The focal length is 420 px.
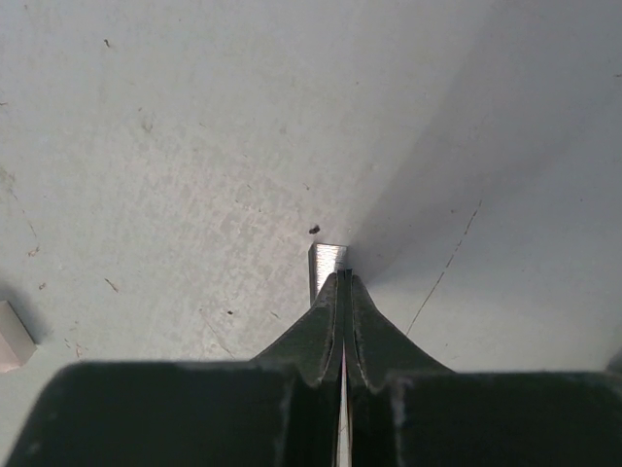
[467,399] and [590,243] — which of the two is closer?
[467,399]

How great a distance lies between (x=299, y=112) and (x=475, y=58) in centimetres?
5.2

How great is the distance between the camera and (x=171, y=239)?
0.165 m

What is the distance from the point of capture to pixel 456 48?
0.108 meters

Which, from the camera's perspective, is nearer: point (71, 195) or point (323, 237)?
point (323, 237)

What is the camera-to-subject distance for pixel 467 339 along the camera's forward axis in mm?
151

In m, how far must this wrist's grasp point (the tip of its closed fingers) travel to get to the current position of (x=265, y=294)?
0.034

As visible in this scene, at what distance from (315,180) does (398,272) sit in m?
0.043

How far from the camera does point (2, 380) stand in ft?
0.806

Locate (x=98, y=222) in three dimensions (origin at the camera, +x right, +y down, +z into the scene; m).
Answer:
(-0.082, -0.004, 0.170)

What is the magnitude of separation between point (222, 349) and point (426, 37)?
0.147 m

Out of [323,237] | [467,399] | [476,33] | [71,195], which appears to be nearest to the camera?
[467,399]

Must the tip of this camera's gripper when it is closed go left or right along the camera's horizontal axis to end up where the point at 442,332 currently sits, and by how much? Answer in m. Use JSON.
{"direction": "right", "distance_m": 0.037}

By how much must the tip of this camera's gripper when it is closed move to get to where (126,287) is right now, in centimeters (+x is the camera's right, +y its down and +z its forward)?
(-8.9, 0.6, 3.5)

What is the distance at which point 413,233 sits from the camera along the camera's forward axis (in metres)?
0.136

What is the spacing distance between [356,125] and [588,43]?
0.064 m

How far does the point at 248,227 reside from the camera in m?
0.153

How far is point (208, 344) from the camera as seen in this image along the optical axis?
0.188m

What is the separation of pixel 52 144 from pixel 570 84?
169 mm

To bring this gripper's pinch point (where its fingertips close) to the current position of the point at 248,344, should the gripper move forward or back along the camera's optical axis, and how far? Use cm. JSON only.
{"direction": "forward", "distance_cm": 3.3}

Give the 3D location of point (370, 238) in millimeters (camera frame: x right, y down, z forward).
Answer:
(21, 2, 142)

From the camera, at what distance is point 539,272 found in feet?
0.429

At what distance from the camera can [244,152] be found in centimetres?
13.9

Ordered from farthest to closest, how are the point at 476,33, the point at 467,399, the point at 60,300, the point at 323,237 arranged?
the point at 60,300 > the point at 323,237 > the point at 476,33 > the point at 467,399

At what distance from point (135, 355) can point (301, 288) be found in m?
0.098

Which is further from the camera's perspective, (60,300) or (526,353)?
(60,300)

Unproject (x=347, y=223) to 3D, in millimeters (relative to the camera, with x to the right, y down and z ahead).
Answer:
(13, -3, 141)
